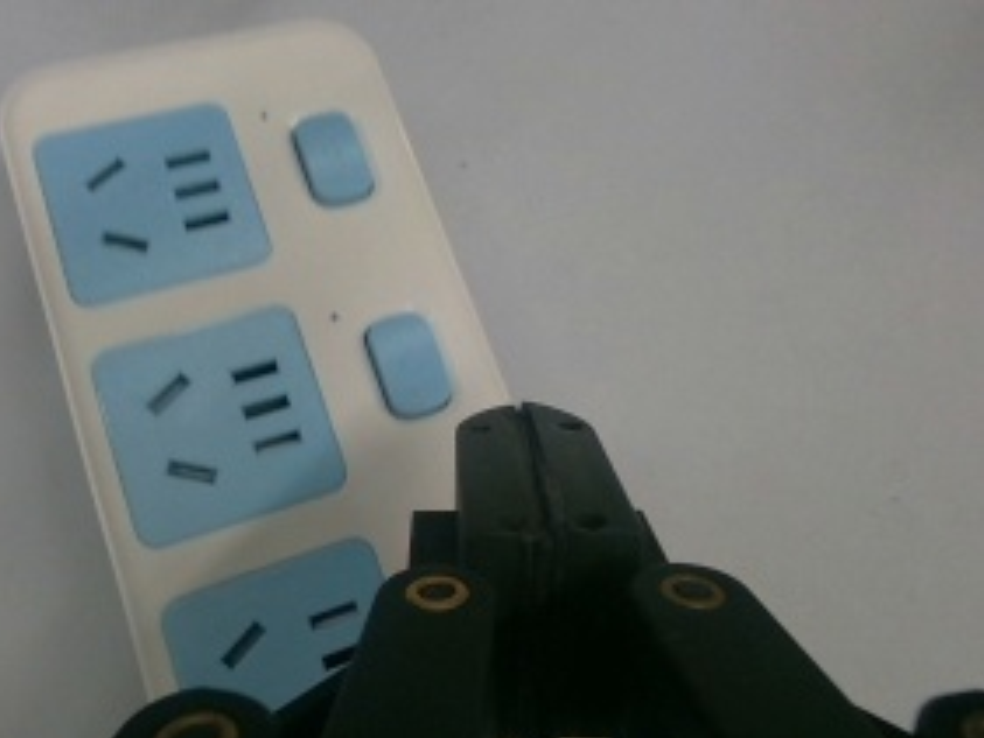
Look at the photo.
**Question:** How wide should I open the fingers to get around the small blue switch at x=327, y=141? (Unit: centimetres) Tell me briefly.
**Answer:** Edge to edge, the small blue switch at x=327, y=141 spans 1.1cm.

